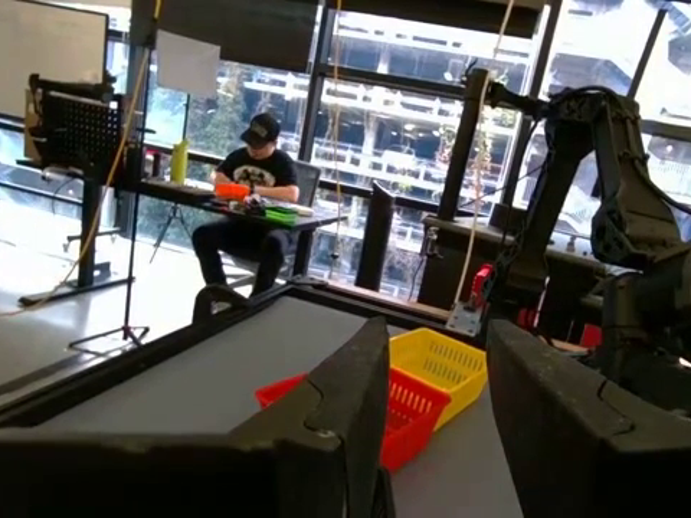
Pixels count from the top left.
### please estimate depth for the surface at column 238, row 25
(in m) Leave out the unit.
3.03

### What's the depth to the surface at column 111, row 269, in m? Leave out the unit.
3.08

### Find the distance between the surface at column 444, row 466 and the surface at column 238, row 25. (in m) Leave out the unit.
3.19

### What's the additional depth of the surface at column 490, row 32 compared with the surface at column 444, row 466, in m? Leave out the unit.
2.26

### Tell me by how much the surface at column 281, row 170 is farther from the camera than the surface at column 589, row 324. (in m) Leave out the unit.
1.70

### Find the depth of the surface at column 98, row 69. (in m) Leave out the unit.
2.62

